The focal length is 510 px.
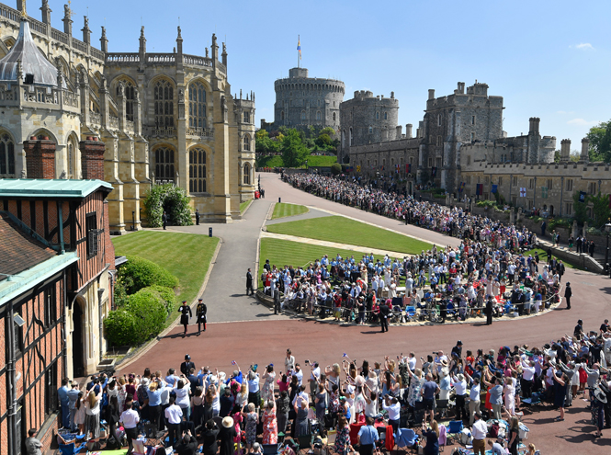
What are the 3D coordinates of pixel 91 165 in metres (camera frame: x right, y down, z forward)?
(-7.42, -2.13, 17.52)

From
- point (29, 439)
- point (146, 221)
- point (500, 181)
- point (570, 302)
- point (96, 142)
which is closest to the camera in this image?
point (29, 439)

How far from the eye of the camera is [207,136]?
4466cm

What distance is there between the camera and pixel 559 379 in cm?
1359

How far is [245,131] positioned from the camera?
61.9 metres

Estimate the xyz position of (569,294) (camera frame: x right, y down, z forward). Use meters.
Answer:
(12.97, 3.30, 24.84)

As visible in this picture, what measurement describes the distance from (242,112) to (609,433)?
55.5 meters

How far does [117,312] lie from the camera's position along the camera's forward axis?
56.8 feet

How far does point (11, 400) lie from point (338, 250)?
26.4 metres

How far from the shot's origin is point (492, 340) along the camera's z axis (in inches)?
776

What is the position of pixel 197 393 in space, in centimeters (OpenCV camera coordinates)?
(-248, 381, 1156)

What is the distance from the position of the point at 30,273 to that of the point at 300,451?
6.93 m

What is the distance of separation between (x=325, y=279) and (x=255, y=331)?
282 inches

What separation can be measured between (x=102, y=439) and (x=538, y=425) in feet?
36.0

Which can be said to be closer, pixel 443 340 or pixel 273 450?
pixel 273 450

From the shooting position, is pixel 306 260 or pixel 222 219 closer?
pixel 306 260

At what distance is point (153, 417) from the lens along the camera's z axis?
1195 cm

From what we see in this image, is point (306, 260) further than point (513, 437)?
Yes

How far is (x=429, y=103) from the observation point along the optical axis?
239 feet

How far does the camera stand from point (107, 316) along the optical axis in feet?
57.1

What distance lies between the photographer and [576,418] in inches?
536

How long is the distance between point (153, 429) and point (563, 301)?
2284 centimetres

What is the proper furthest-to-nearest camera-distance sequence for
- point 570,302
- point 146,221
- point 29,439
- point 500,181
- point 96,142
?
point 500,181 > point 146,221 > point 570,302 > point 96,142 > point 29,439
